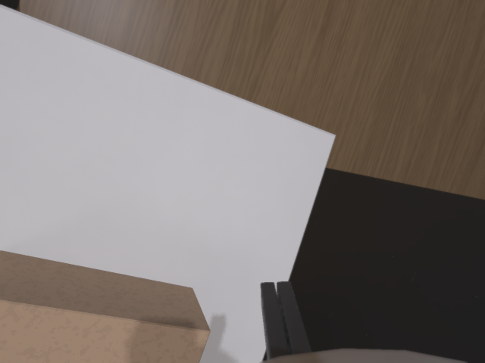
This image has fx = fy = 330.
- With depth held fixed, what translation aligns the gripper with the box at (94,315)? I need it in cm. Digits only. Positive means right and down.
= [-9.3, +4.5]
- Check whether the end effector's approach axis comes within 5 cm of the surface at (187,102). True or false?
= false
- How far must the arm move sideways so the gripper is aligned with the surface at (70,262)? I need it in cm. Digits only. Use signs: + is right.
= -13.2
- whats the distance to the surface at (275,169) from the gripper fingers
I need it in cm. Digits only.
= 16.1
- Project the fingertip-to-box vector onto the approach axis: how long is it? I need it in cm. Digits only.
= 5.4
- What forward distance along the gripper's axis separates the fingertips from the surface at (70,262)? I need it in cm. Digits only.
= 10.6
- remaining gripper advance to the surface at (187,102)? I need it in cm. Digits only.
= 13.8
